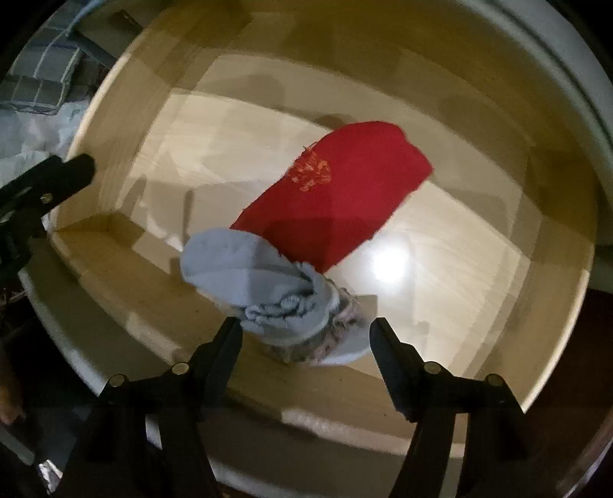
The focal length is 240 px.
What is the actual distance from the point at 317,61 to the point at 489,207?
0.650 feet

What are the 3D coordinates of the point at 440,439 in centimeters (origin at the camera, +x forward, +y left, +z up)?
(4.2, -3.7, -4.9)

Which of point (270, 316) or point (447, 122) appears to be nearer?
point (270, 316)

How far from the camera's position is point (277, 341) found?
0.114 m

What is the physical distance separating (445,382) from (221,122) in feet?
0.741

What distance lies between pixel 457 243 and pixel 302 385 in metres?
0.155

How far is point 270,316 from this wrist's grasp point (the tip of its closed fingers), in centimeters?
2.7

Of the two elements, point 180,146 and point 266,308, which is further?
point 180,146

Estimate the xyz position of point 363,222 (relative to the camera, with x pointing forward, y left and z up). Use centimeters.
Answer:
(12.1, -3.0, 1.9)

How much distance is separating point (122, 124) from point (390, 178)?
208 millimetres

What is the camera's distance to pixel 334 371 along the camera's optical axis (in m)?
0.158

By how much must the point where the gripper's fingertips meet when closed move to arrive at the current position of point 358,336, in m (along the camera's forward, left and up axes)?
(0.002, -0.030, -0.008)

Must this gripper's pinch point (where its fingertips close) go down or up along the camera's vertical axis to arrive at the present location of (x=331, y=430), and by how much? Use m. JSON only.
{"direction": "down", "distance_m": 0.055}

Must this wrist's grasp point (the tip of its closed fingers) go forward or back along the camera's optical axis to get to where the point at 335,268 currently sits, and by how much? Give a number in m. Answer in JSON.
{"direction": "forward", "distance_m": 0.042}

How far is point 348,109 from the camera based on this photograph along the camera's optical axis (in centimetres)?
16.0

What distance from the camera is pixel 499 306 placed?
16.1cm

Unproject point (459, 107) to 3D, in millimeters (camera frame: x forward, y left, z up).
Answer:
(148, -141, 139)

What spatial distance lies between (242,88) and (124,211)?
16.1 cm

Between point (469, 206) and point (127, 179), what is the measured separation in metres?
0.303

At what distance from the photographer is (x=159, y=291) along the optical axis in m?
0.143

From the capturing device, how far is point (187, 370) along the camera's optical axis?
7.0 cm

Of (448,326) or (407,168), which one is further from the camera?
(448,326)

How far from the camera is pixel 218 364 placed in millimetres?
81

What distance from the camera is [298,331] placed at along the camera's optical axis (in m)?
0.111

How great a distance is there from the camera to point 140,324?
0.102m
